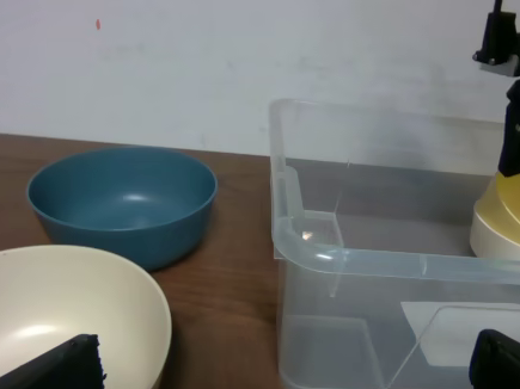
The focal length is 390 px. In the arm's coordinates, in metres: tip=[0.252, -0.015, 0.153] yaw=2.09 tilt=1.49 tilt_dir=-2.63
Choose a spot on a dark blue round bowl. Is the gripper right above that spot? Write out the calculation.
Dark blue round bowl: at (121, 198)
Where the gripper would land: below the picture
Gap right in the picture ≈ -0.156 m
Gap up in the picture ≈ 0.315 m
Picture right, in the arm's axes = (cos(yaw), sin(yaw)) = (cos(2.09), sin(2.09)) = (-0.496, 0.868)
Picture up, in the arm's axes = (-sin(yaw), cos(yaw)) = (-0.868, -0.496)
Move = gap right × picture right + gap up × picture up = -0.156 × (-0.496, 0.868) + 0.315 × (-0.868, -0.496) = (-0.196, -0.292) m
Target = tip + move = (0.252, -0.015) + (-0.196, -0.292) = (0.056, -0.307) m
Distance to move = √((-0.196)² + (-0.292)²) = 0.352 m
Lined up (within 0.02 m)? 0.352 ≥ 0.02, so no
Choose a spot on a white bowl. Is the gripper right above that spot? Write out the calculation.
White bowl: at (1, 306)
Where the gripper would land: below the picture
Gap right in the picture ≈ -0.177 m
Gap up in the picture ≈ 0.134 m
Picture right, in the arm's axes = (cos(yaw), sin(yaw)) = (cos(2.09), sin(2.09)) = (-0.496, 0.868)
Picture up, in the arm's axes = (-sin(yaw), cos(yaw)) = (-0.868, -0.496)
Move = gap right × picture right + gap up × picture up = -0.177 × (-0.496, 0.868) + 0.134 × (-0.868, -0.496) = (-0.029, -0.220) m
Target = tip + move = (0.252, -0.015) + (-0.029, -0.220) = (0.223, -0.235) m
Distance to move = √((-0.029)² + (-0.220)²) = 0.222 m
Lined up (within 0.02 m)? 0.222 ≥ 0.02, so no
